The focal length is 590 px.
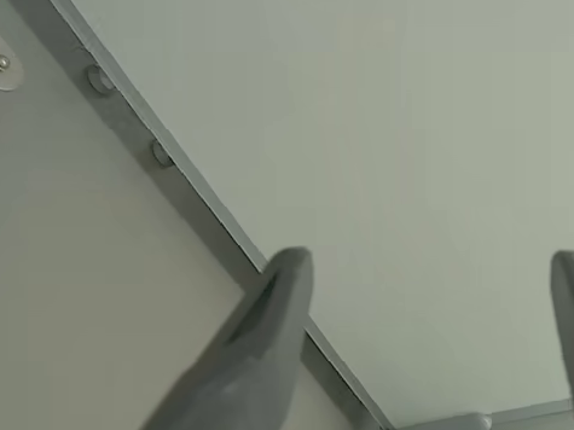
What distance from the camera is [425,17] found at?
55.5 centimetres

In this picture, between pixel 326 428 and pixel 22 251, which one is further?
pixel 326 428

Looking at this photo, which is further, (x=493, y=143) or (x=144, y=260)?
(x=144, y=260)

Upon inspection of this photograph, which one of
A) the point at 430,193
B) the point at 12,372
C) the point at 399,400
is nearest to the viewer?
the point at 12,372

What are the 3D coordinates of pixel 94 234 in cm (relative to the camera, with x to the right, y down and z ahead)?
(-20.4, 2.2, 69.9)

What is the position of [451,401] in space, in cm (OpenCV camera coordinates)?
(25.4, 29.0, 87.5)

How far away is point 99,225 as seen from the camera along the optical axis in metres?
0.709

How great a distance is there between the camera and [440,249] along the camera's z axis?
711mm

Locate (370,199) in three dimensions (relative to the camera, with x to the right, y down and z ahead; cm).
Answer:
(10.1, -2.0, 69.7)

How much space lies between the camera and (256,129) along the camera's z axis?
685 millimetres

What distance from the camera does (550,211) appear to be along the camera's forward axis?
636mm

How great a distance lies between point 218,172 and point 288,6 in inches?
8.90

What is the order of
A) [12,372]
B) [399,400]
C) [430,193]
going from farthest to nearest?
[399,400]
[430,193]
[12,372]

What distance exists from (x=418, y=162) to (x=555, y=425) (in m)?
0.516

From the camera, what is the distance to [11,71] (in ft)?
1.914

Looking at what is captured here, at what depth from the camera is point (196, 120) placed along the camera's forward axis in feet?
2.298

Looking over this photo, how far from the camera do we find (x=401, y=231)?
71.0 cm

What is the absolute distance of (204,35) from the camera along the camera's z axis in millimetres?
636

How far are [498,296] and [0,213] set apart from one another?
56.2cm

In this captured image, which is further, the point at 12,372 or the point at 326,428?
the point at 326,428

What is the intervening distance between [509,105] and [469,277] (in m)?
0.243

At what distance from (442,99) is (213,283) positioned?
40.7 centimetres

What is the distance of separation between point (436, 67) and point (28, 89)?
432 millimetres
